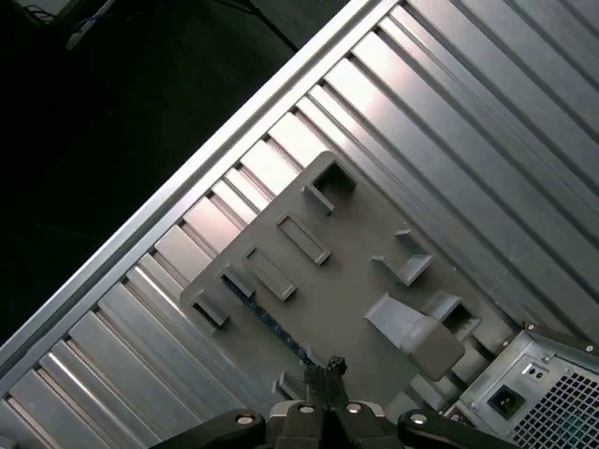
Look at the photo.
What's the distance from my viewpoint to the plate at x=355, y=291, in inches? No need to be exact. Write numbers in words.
fourteen inches

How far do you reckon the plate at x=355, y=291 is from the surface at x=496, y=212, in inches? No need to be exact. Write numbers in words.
six inches

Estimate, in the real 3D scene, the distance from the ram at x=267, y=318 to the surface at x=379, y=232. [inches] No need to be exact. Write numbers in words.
five inches

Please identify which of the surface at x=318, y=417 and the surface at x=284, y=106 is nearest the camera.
the surface at x=318, y=417

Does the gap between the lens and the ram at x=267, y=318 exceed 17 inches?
no

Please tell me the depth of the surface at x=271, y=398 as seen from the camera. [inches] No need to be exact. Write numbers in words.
fourteen inches

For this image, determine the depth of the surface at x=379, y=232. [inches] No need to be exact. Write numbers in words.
fourteen inches

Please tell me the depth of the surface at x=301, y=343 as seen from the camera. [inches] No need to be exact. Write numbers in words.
fourteen inches

